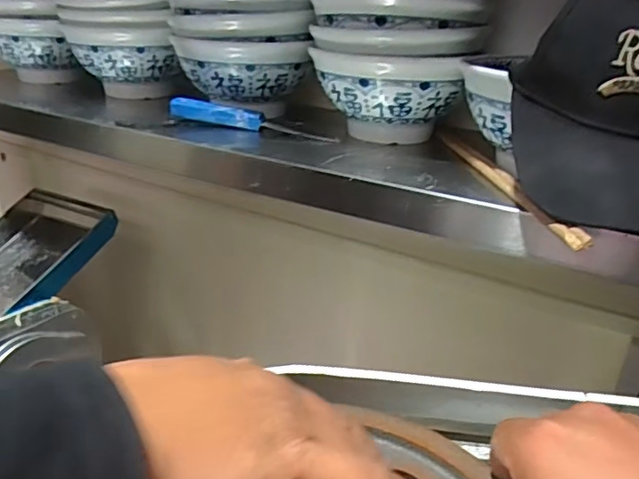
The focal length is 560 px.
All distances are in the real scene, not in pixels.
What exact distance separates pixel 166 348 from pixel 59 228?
0.331 m

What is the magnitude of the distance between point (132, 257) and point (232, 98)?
575 millimetres

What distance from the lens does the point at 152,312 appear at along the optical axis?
1206 millimetres

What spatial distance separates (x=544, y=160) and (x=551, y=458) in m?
0.287

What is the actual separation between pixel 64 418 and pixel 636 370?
741 mm

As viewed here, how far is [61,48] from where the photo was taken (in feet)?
3.006

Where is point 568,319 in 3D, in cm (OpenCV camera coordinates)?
(35.9, 11.7, 80.3)

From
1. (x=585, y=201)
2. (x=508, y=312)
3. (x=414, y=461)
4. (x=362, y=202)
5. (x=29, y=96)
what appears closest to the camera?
(x=414, y=461)

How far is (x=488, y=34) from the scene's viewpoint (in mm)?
654

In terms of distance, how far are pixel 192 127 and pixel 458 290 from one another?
472 mm

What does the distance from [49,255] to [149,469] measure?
0.923m

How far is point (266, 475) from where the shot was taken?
0.217 m

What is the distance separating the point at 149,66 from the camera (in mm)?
836

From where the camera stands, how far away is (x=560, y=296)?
0.795m

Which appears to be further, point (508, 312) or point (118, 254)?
point (118, 254)

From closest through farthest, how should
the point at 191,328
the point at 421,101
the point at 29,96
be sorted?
the point at 421,101
the point at 29,96
the point at 191,328

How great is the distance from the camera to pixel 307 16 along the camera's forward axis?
68.9 cm

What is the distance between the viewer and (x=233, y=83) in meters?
0.727

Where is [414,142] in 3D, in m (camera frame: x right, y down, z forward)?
(0.115, -0.115, 0.693)

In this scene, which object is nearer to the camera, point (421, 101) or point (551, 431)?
point (551, 431)

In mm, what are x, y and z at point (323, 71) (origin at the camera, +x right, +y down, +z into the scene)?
(5, -192, 669)

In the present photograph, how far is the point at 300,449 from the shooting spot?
23.0 centimetres

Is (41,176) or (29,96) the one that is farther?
(41,176)
